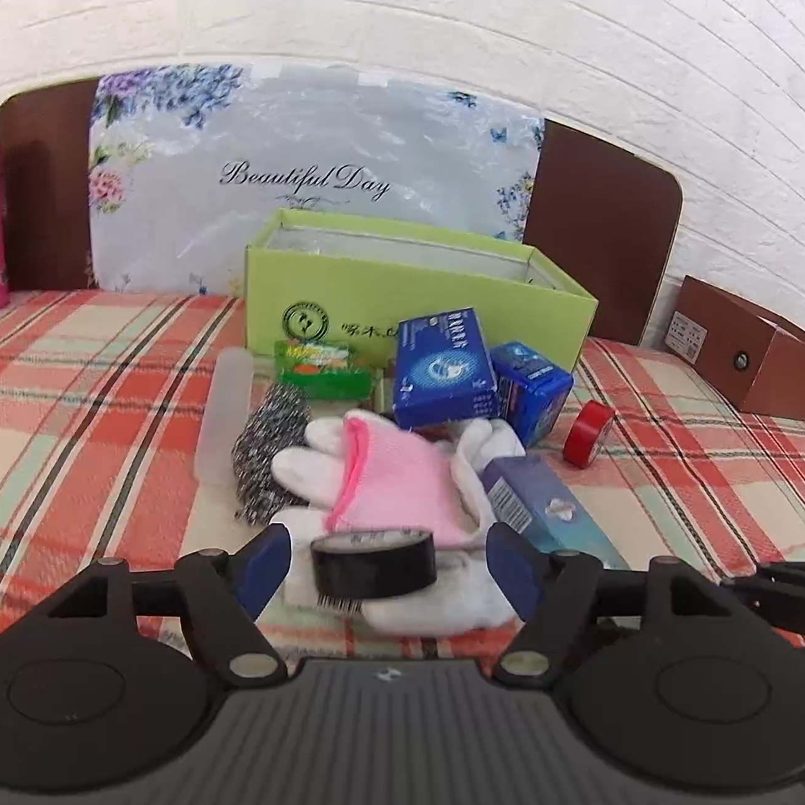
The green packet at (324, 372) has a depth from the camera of 29 cm.
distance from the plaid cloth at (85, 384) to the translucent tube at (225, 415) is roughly 12 cm
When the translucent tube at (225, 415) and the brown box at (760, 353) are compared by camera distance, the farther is the brown box.
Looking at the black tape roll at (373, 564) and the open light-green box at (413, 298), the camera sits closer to the black tape roll.
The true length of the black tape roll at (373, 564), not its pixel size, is 4 cm.
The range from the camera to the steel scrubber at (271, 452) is 21 cm.
